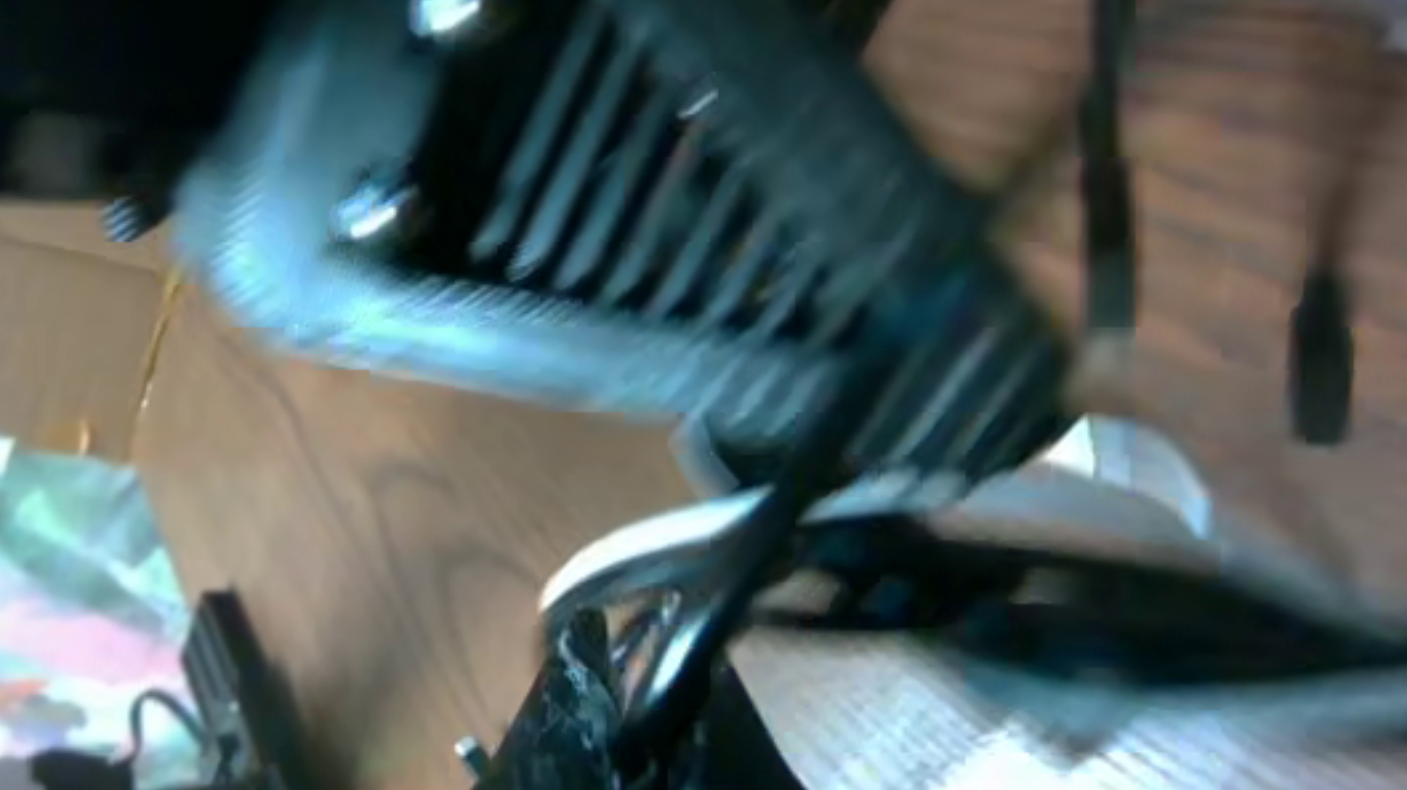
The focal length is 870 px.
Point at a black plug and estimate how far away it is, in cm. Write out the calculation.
Pixel: (1320, 357)
Endpoints: (1320, 269), (1320, 445)
Apparent span = 445 - 269 = 176 px
True span ~ 4.0 cm
Distance from the camera = focal length * true span / apparent span = 870 * 4.0 / 176 = 19.8 cm
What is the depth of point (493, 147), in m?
0.09
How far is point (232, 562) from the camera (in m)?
0.66
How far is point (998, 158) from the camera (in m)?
0.26
